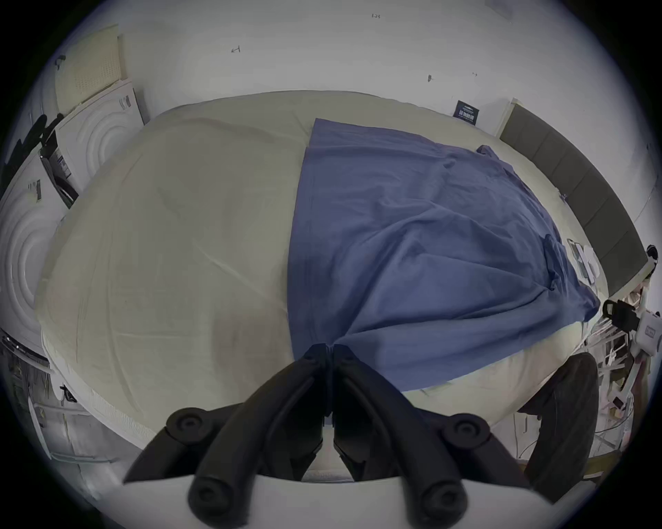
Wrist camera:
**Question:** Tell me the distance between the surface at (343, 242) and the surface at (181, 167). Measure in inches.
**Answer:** 12.9 in

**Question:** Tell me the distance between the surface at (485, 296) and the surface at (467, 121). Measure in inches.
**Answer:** 50.3 in

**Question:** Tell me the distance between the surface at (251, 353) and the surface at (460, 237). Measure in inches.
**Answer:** 10.3 in

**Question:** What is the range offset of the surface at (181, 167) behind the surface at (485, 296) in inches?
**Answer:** 3.0 in

